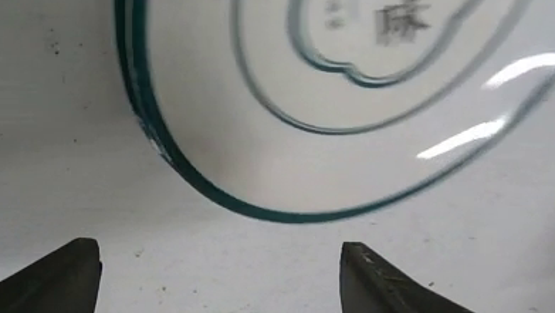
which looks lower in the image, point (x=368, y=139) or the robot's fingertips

The robot's fingertips

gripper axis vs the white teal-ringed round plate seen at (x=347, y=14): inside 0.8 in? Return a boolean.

False

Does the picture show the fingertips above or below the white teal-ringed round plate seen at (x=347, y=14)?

Below

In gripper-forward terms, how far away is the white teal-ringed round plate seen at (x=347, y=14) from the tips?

About 9.3 cm

